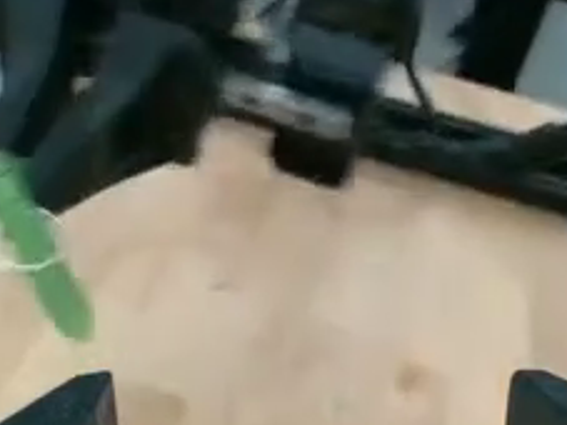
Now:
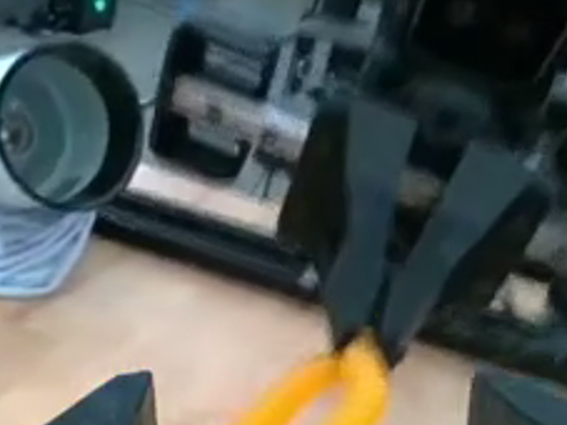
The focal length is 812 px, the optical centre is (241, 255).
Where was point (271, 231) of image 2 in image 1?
hidden
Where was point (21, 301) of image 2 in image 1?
out of view
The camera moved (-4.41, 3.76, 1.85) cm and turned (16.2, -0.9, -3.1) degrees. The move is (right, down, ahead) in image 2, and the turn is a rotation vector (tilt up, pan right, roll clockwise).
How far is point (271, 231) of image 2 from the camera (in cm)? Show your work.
Same point in image 1: hidden, so can't triangulate
Estimated depth ≈ 72.7 cm
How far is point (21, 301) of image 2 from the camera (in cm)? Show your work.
Same point in image 1: out of view, so can't triangulate
Estimated depth ≈ 56.6 cm
